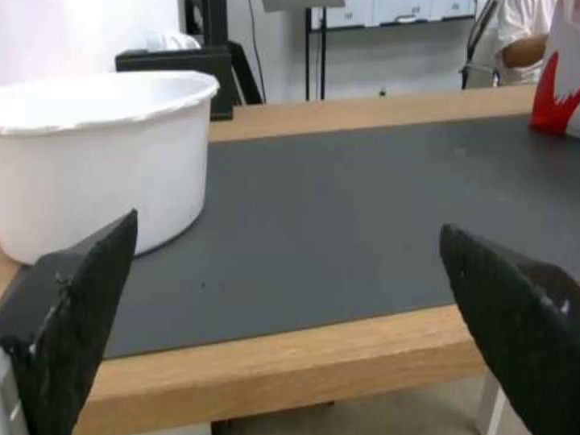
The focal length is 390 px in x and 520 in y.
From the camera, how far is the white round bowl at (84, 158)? 25.3 centimeters
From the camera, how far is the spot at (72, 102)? 42.3 centimeters
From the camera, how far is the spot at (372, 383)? 23.4 centimeters
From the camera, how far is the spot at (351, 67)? 315.9 centimeters
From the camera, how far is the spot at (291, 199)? 40.2 centimeters
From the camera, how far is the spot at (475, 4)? 305.5 centimeters
